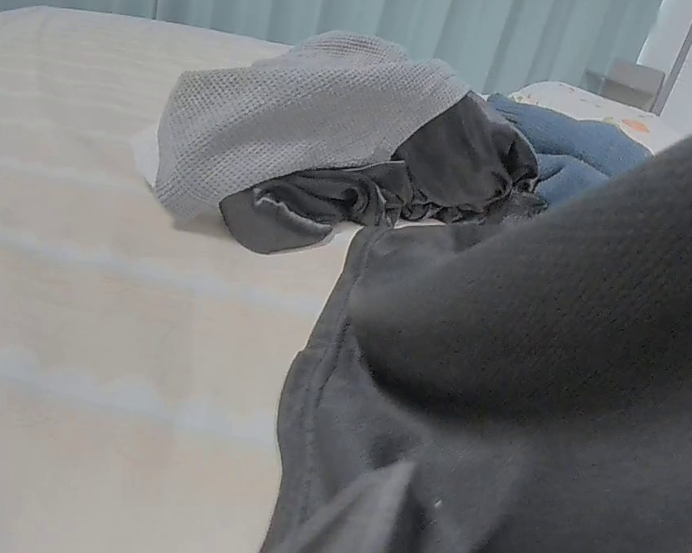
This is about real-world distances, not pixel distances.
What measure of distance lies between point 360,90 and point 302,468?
0.677ft

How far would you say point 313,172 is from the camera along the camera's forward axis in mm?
260

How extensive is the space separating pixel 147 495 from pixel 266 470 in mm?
41

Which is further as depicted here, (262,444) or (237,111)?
(237,111)

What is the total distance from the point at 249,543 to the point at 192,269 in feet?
0.474

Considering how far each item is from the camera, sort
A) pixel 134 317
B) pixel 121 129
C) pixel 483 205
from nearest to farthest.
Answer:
pixel 134 317 → pixel 483 205 → pixel 121 129

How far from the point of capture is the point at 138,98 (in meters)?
0.445

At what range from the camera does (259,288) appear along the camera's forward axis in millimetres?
227

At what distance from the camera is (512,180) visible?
12.46 inches

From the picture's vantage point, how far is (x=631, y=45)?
114.5 centimetres

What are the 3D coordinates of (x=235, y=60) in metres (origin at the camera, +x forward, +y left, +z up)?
(0.724, 0.216, 0.378)

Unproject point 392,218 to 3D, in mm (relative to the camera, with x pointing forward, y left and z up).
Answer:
(301, -32, 42)

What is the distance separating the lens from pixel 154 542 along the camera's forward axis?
11.8cm

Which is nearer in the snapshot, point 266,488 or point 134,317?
point 266,488

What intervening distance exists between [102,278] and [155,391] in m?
0.078

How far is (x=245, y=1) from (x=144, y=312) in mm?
1479

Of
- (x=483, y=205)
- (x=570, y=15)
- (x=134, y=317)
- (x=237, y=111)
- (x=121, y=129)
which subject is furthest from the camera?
(x=570, y=15)

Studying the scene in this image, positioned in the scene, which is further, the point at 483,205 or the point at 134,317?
the point at 483,205

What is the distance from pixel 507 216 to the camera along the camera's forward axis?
32.3 cm

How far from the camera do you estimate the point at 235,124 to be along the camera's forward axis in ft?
0.754

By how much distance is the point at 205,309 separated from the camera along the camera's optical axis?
20.7 centimetres

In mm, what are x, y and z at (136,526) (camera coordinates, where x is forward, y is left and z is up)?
(121, 70, -76)

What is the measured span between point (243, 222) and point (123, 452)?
0.461 ft
